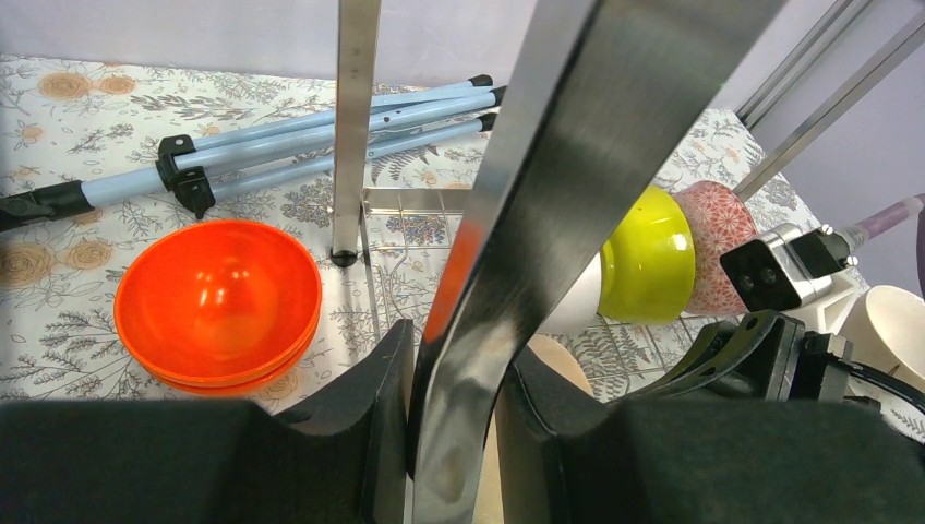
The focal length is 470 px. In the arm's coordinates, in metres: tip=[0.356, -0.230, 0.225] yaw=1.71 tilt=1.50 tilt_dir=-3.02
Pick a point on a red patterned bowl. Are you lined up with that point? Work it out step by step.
Red patterned bowl: at (721, 223)
Where the gripper would land if it went straight down: (376, 472)
Gap right in the picture ≈ 0.216 m
Gap up in the picture ≈ 0.152 m
Picture right, in the arm's axes = (cos(yaw), sin(yaw)) = (cos(1.71), sin(1.71)) = (-0.139, 0.990)
Picture up, in the arm's axes = (-sin(yaw), cos(yaw)) = (-0.990, -0.139)
Move = gap right × picture right + gap up × picture up = 0.216 × (-0.139, 0.990) + 0.152 × (-0.990, -0.139) = (-0.181, 0.193) m
Target = tip + move = (0.356, -0.230) + (-0.181, 0.193) = (0.175, -0.037) m
Length of the move = √((-0.181)² + 0.193²) = 0.265 m
Lined up (within 0.02 m)? 0.265 ≥ 0.02, so no
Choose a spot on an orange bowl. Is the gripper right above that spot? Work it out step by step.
Orange bowl: at (216, 311)
Where the gripper would land if it went straight down: (376, 472)
Gap right in the picture ≈ -0.118 m
Gap up in the picture ≈ 0.080 m
Picture right, in the arm's axes = (cos(yaw), sin(yaw)) = (cos(1.71), sin(1.71)) = (-0.139, 0.990)
Picture up, in the arm's axes = (-sin(yaw), cos(yaw)) = (-0.990, -0.139)
Move = gap right × picture right + gap up × picture up = -0.118 × (-0.139, 0.990) + 0.080 × (-0.990, -0.139) = (-0.063, -0.128) m
Target = tip + move = (0.356, -0.230) + (-0.063, -0.128) = (0.293, -0.358) m
Length of the move = √((-0.063)² + (-0.128)²) = 0.143 m
Lined up (within 0.02 m)? 0.143 ≥ 0.02, so no
